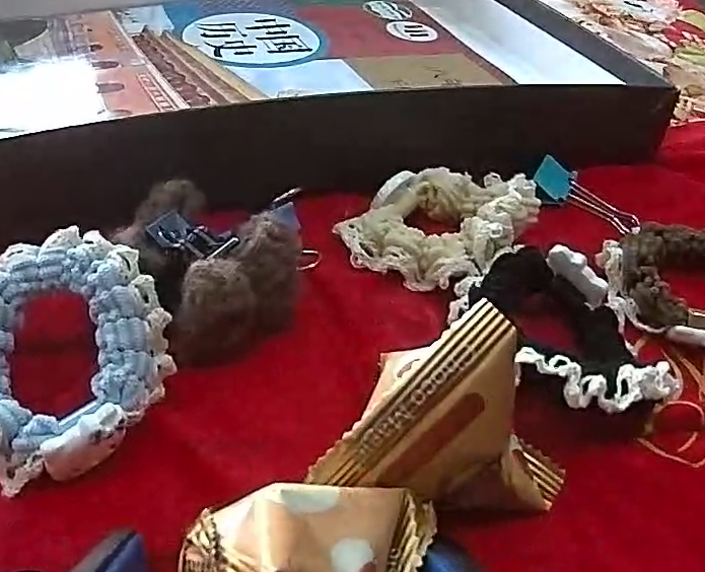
- Distance from camera: which is greater, the blue scrunchie at x=50, y=350 or the brown scrunchie at x=689, y=279?
- the brown scrunchie
- Which one is closer up, the blue binder clip at x=557, y=177 or the spot at pixel x=279, y=489?
- the spot at pixel x=279, y=489
- I'd like the distance from the camera to the open black box at x=293, y=147. A rough figure will do. Say it as you would aloud.
- twenty-six centimetres
- From this vantage point, how far off is the cream scrunchie at x=435, y=228? A rough figure will do. Say it as you would aloud.
- twenty-seven centimetres
- What's the camera depth reading for the spot at pixel x=472, y=525? A rough figure will do. Say it as you would aloud.
- eighteen centimetres
